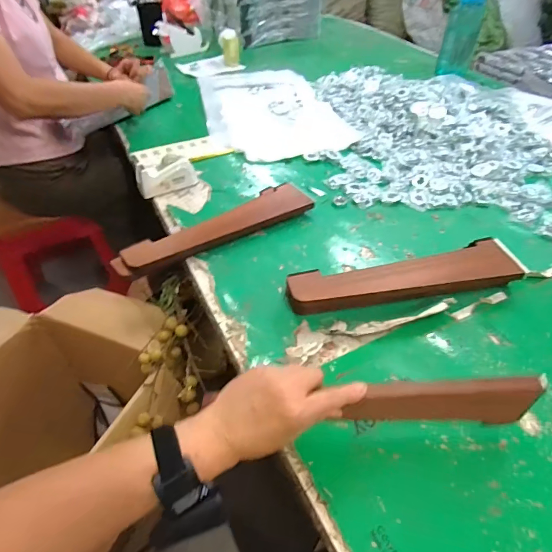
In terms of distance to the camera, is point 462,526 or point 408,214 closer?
point 462,526

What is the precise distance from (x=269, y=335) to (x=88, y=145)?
0.860 m

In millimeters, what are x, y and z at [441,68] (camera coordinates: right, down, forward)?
(547, -686, 1302)

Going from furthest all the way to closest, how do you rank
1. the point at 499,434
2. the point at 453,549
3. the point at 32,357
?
the point at 32,357
the point at 499,434
the point at 453,549

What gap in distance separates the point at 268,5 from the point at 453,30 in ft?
2.210

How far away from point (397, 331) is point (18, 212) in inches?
39.62

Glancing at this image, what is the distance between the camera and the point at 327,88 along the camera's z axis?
3.877 feet

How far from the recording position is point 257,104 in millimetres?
1081

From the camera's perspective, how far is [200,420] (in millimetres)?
380

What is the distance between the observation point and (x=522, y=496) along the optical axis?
0.419 m

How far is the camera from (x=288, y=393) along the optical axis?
37.0cm

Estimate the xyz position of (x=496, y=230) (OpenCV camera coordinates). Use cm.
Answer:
(41.0, -8.4, 73.3)

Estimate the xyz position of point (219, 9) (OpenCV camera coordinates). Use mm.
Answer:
(-228, -1078, 1593)

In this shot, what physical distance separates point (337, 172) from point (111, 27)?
55.03 inches

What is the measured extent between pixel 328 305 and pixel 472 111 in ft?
2.607

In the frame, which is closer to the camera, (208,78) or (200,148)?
(200,148)

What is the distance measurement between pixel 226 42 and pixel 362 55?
0.550 m

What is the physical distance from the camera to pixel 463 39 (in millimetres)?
1222

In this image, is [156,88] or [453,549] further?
[156,88]

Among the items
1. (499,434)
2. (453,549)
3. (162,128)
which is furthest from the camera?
(162,128)

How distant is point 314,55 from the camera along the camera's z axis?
1.544 metres

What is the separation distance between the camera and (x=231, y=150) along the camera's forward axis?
0.938m

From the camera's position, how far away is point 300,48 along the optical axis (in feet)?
5.180
